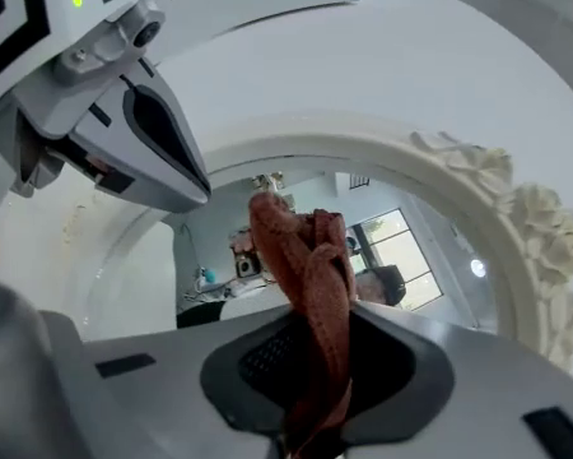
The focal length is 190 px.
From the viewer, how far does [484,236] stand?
12.4 cm

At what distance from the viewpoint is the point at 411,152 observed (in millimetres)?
147

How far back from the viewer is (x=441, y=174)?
0.137 metres

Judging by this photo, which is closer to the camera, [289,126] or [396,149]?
[396,149]

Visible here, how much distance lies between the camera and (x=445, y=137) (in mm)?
133

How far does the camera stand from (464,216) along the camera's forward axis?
140 millimetres

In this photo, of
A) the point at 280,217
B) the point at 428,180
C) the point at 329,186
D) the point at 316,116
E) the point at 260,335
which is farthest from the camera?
the point at 329,186

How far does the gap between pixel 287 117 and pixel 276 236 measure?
0.544ft

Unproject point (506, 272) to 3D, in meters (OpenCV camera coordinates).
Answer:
(0.195, 0.050, 0.106)

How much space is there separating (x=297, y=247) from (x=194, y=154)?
0.105 meters

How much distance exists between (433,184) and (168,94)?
24.5cm

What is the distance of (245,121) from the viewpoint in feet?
0.732

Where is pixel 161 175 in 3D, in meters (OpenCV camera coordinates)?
(-0.073, -0.028, 0.104)

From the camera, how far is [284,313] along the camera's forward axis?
0.096 meters

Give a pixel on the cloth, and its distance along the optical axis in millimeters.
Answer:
(317, 291), 89 millimeters

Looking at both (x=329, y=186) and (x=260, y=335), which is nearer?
(x=260, y=335)

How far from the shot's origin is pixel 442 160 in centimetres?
13.2

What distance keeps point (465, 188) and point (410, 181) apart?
59 mm

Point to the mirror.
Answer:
(406, 242)
